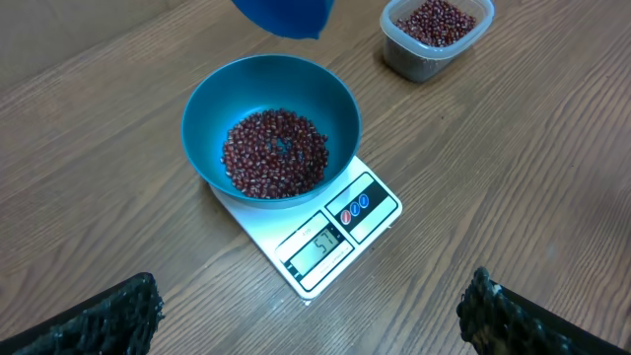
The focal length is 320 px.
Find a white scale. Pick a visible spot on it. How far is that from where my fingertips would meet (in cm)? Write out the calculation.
Where the fingertips would meet: at (313, 292), depth ≈ 9.5 cm
White scale: at (325, 237), depth ≈ 33.9 cm
Forward = object depth − fingertip depth = 33.9 − 9.5 = 24.4 cm
Right of the fingertips ≈ 1.0 cm
Down from the fingertips ≈ 2.8 cm
Total distance = √(forward² + right² + down²) = √(24.4² + 1.0² + 2.8²) = 24.6 cm
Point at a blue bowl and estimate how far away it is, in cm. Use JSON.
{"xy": [271, 129], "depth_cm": 35.5}
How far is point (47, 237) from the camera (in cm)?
34.0
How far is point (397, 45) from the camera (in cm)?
42.6
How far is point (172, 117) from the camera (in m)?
0.42
